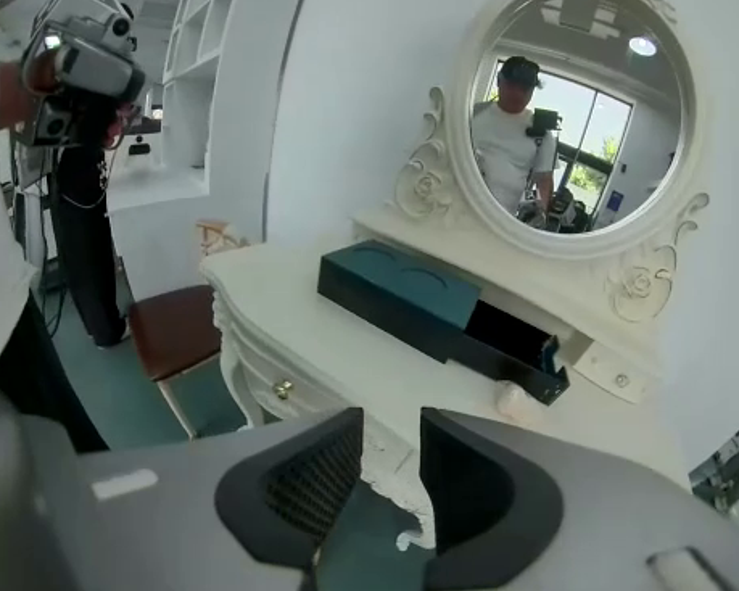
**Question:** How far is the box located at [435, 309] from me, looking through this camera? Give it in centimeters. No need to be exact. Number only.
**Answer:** 34

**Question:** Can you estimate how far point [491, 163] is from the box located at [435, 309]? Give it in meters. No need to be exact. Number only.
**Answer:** 0.39

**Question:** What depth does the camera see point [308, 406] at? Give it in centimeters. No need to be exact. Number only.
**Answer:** 37

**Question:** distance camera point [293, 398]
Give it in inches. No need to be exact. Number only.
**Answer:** 15

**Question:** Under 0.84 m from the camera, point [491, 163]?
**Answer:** Yep

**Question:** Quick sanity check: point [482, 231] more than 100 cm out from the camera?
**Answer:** Nope

